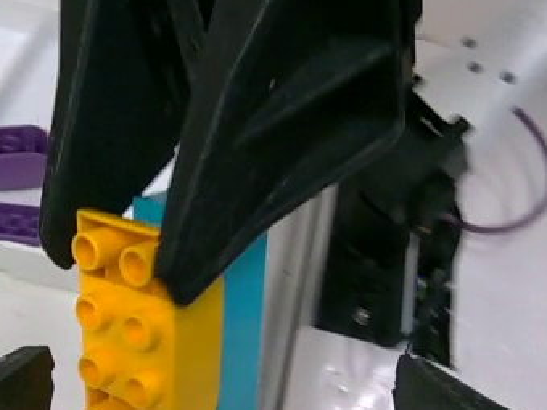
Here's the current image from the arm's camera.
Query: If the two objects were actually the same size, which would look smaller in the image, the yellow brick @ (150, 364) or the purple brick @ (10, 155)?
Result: the purple brick
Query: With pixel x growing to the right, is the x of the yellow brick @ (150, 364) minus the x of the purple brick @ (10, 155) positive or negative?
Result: positive
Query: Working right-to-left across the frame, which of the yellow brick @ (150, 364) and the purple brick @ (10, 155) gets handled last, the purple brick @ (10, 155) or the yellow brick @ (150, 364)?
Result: the purple brick
